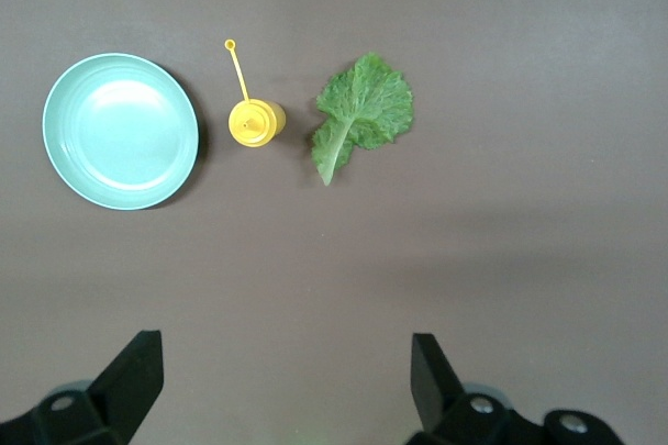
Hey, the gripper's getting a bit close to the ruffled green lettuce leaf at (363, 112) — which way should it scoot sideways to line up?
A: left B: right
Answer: B
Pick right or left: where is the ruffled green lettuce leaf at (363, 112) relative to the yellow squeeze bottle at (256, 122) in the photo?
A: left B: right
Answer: B
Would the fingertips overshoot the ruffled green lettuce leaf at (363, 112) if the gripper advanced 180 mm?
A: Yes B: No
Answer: B
